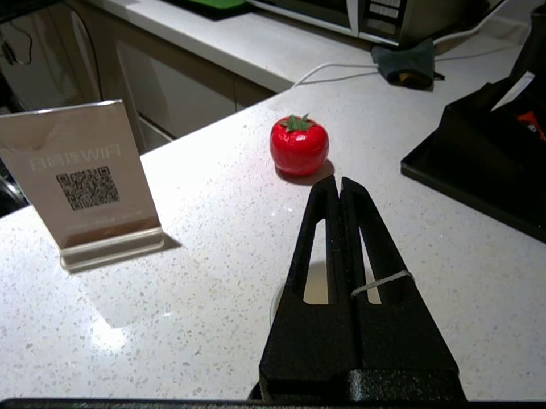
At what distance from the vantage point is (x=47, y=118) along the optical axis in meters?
0.310

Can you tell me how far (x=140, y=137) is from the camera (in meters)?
1.443

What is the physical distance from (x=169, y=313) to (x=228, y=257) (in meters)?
0.082

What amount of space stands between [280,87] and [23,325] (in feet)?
1.819

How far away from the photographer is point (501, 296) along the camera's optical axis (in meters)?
0.349

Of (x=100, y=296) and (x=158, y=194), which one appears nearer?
(x=100, y=296)

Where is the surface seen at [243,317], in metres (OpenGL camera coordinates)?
(-0.026, -0.105, -0.347)

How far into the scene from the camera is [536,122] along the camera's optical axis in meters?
0.488

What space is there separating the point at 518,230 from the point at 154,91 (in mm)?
1090

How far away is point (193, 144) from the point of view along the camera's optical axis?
1.792ft

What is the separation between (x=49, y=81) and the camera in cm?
132.4

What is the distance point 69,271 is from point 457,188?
1.464ft

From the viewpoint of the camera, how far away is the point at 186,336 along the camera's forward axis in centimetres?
33.5

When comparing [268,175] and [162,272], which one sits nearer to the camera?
[162,272]

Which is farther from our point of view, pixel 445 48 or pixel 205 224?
pixel 445 48

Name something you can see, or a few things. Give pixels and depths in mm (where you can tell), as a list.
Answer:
- string (380, 282)
- QR card (78, 182): 355 mm

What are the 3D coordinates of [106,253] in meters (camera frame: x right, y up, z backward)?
(-0.172, -0.051, -0.401)

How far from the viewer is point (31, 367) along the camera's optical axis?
12.43 inches
